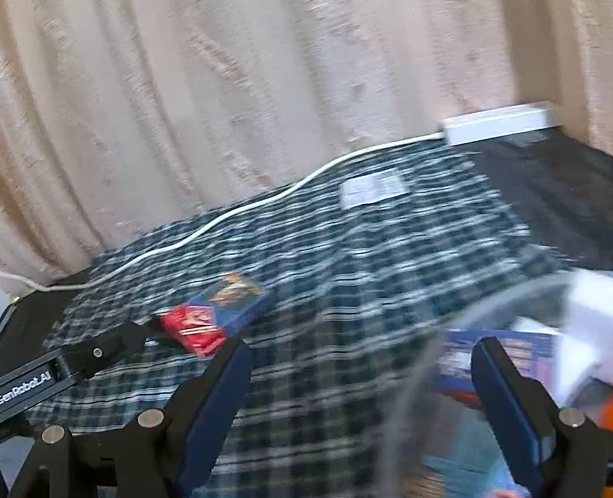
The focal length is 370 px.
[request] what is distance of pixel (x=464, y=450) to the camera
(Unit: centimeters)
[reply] 12.9 centimeters
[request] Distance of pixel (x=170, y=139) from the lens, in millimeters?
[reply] 500 millimeters
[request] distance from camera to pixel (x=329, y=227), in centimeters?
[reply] 42.1 centimeters
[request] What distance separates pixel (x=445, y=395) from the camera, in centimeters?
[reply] 15.5 centimeters
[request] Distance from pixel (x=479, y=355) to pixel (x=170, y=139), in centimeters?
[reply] 51.1 centimeters
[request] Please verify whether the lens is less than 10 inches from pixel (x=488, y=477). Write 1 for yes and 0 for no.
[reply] 1
